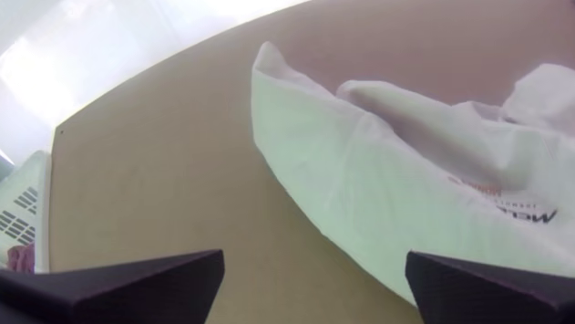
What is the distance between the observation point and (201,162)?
1.076 feet

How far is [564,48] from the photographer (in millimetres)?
309

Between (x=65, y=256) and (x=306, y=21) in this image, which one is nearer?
(x=65, y=256)

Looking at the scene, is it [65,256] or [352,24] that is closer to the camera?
[65,256]

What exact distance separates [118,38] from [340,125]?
22.90 inches

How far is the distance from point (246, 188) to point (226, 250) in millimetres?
63

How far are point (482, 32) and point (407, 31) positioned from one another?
0.367 ft

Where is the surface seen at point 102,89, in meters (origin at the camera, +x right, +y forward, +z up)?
(-0.443, 0.643, 0.175)

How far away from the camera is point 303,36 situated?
400 mm

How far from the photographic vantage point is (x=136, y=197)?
1.067 feet

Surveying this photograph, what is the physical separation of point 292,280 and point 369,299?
0.07m

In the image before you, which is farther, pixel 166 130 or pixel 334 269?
pixel 166 130

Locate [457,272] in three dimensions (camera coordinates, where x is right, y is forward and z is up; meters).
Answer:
(0.043, 0.068, -0.028)

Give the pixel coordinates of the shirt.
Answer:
(464, 192)

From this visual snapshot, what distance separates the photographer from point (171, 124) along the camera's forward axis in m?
0.37

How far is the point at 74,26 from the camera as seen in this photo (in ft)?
1.63

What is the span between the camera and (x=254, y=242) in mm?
270

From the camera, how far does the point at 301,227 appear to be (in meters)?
0.27
